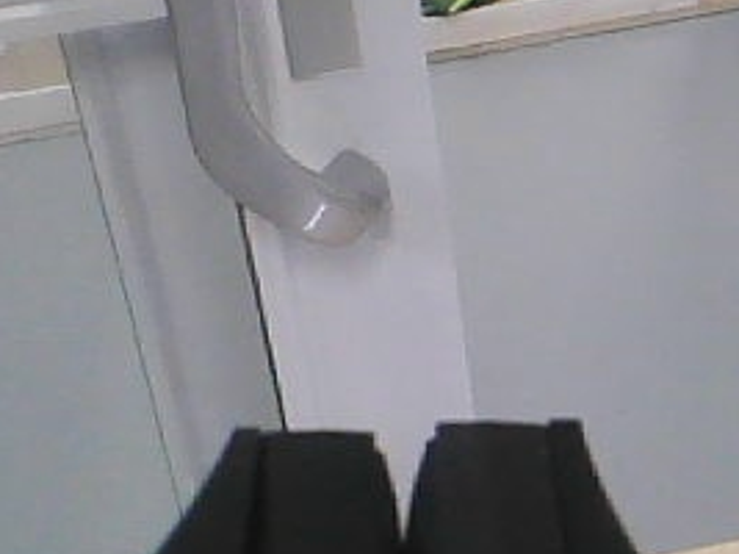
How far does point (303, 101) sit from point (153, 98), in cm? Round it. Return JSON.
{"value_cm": 5}

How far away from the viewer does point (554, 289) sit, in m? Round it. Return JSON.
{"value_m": 1.93}

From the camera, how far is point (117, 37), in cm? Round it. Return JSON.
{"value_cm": 49}

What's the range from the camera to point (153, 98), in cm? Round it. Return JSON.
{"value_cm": 50}

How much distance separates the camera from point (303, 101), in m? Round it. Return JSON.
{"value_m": 0.50}

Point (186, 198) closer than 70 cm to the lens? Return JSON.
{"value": true}

